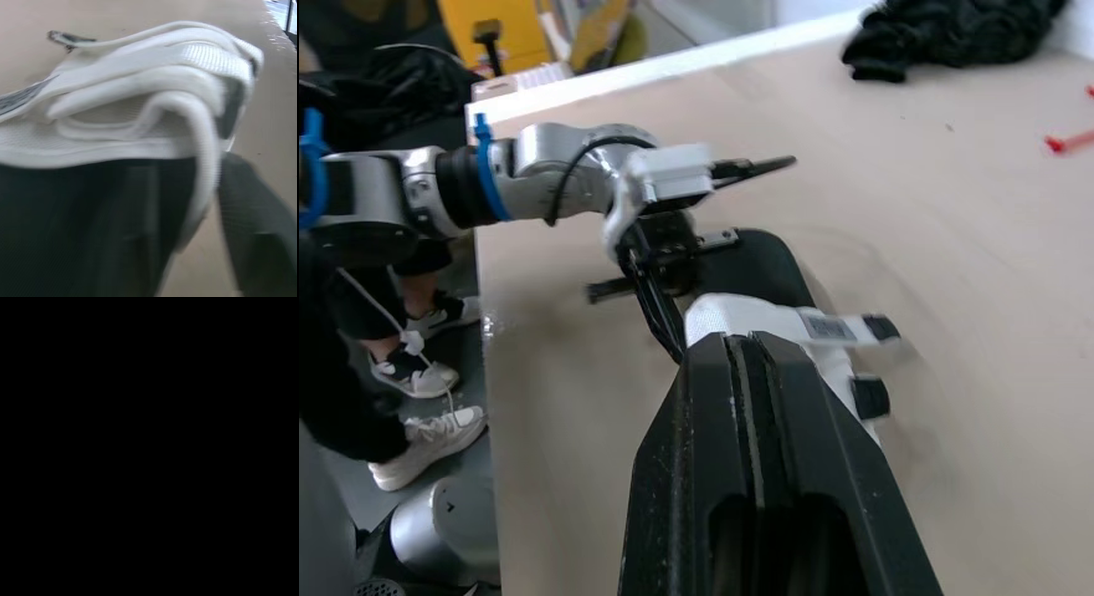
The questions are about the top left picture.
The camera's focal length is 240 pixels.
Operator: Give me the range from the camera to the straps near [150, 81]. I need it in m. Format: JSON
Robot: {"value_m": 0.076}
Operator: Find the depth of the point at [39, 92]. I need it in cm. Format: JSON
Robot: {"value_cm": 10.5}
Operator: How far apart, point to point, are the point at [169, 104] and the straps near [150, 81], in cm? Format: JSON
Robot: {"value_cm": 1.0}
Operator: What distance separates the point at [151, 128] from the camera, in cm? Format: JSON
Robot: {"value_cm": 8.5}
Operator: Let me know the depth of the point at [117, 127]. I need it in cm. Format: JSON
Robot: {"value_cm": 9.2}
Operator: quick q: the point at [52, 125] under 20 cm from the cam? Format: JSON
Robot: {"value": true}
